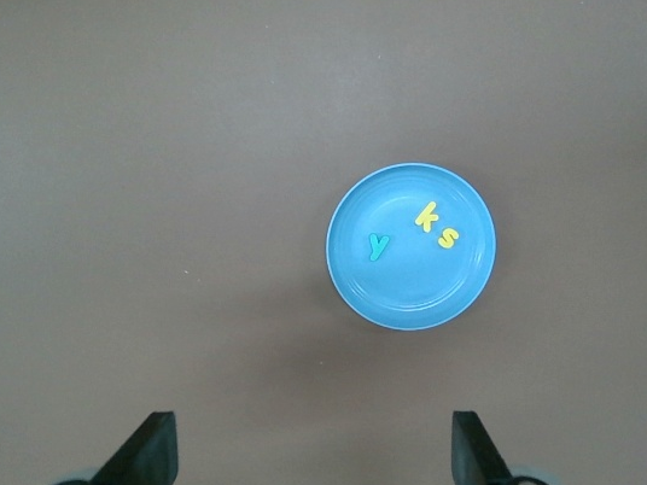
- pixel of the blue plate: (402, 288)
- point-to-point distance the surface at (110, 389)–the surface at (604, 15) (metres): 0.747
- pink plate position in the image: no pink plate in view
- the surface at (347, 19) to the surface at (360, 275) dist (metres): 0.294
